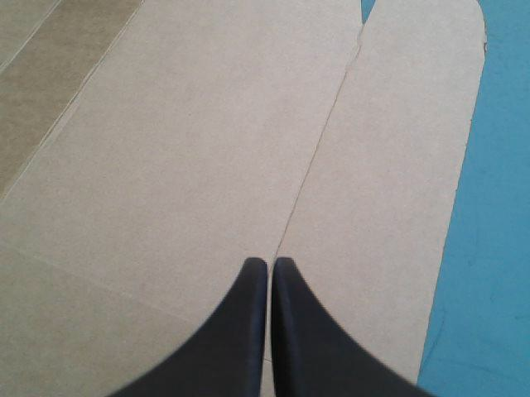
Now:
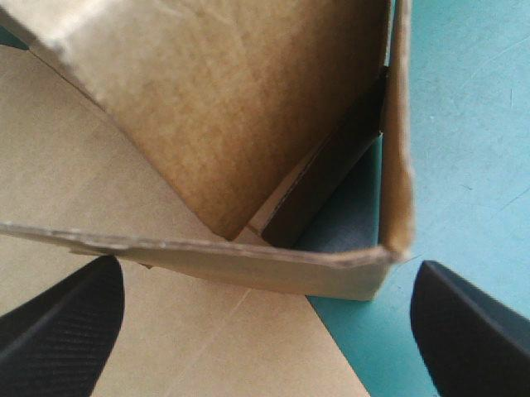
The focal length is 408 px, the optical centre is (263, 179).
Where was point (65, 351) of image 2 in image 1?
on the gripper
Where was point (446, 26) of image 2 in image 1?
out of view
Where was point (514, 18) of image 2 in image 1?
out of view
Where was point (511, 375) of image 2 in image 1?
on the gripper
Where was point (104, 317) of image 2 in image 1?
on the gripper
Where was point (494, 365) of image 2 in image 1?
on the gripper
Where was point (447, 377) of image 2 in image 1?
on the gripper
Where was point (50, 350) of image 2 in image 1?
on the gripper
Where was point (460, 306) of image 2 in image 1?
on the gripper
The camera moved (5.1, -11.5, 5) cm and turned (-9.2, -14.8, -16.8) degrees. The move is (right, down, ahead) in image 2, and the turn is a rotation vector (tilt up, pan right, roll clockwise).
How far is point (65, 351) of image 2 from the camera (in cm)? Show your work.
In image 1: it moves with the camera, so can't triangulate
Depth ≈ 9.0 cm
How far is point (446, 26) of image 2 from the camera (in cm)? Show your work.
In image 1: out of view, so can't triangulate
Depth ≈ 27.1 cm
